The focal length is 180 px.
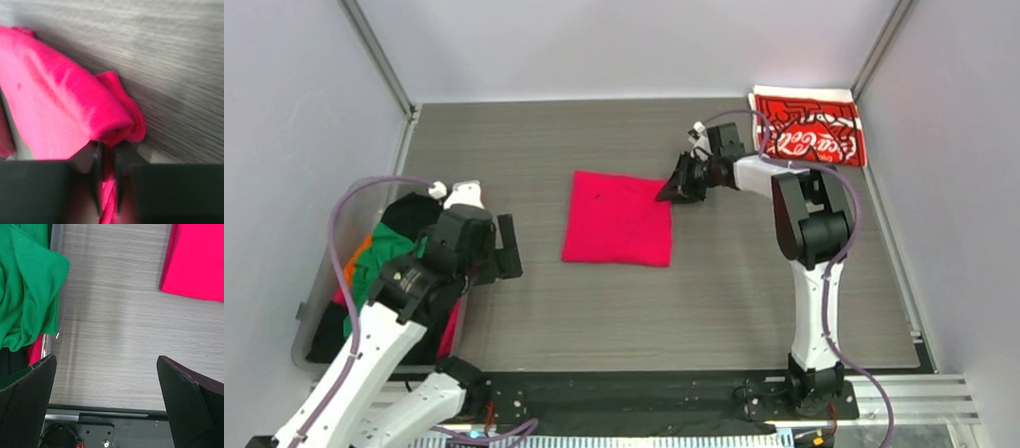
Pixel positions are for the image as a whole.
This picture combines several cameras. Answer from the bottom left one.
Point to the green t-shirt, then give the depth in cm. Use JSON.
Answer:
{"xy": [5, 294], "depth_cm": 23.6}

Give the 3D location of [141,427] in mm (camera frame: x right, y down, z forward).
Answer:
(59, 180, 357)

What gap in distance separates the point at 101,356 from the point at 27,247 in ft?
0.669

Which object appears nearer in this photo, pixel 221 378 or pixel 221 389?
pixel 221 389

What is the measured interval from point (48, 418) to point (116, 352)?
179 mm

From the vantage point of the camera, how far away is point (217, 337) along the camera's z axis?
1.149 ft

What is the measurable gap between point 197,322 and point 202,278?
79 mm

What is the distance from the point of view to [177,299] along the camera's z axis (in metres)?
0.338

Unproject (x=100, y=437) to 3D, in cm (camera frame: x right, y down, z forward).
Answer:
(-2.3, 19.5, 34.9)

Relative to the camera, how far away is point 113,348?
0.338 meters

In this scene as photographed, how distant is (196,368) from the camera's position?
1.161ft

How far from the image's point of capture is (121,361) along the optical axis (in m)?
0.342

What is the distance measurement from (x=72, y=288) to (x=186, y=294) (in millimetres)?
204

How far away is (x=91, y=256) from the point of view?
1.047ft

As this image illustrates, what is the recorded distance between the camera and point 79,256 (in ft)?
1.043

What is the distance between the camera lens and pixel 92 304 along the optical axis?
1.075 ft

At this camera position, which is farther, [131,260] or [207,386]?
[131,260]

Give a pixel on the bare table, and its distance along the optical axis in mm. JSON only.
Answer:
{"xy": [116, 317], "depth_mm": 333}

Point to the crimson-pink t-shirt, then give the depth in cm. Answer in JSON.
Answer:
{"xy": [219, 261], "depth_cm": 32.2}

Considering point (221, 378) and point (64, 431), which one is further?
point (221, 378)
